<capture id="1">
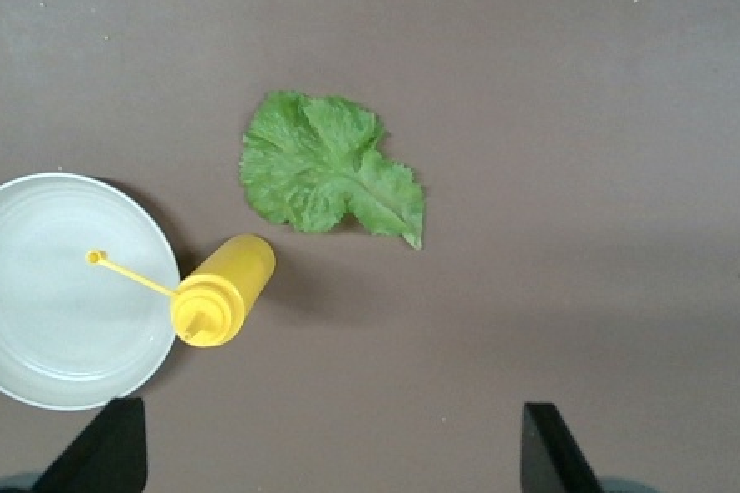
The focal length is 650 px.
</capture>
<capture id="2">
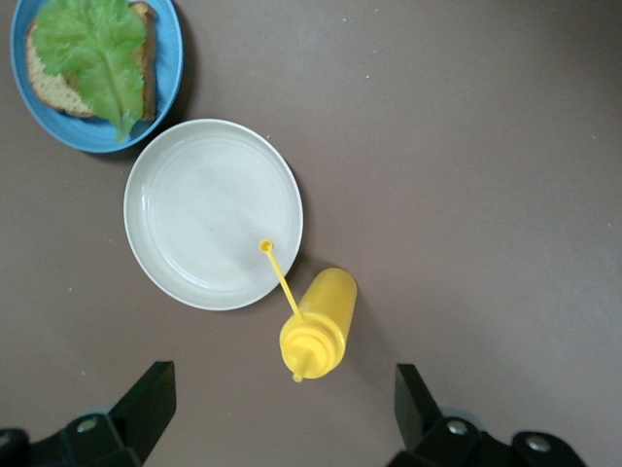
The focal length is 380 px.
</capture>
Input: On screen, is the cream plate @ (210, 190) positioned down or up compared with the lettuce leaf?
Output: down
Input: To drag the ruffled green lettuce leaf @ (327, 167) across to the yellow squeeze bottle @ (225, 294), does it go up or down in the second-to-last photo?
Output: down
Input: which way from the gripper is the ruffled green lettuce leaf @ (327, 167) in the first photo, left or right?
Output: left
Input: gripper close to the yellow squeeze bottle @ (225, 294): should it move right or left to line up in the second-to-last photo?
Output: left
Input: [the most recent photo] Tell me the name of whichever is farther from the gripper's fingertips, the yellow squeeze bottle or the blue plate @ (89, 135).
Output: the blue plate
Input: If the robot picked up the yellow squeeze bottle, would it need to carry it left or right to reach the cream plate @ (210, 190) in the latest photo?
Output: left
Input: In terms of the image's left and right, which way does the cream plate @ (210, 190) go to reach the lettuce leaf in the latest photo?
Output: left
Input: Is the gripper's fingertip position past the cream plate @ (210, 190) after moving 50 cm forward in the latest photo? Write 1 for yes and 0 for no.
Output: 1
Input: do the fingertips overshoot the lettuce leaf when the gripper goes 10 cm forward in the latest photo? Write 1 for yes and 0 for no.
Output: 0
